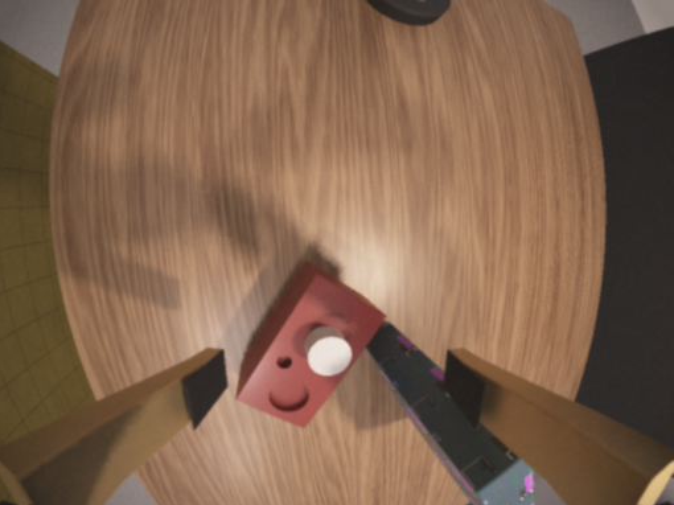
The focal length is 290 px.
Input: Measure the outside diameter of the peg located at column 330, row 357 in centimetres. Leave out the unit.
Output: 2.5
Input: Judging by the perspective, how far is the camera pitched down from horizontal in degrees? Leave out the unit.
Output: 75
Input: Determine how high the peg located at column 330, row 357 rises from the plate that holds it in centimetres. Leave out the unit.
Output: 1.7
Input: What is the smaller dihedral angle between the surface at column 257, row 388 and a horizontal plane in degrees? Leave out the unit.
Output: 0
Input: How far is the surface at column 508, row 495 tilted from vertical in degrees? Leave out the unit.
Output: 90
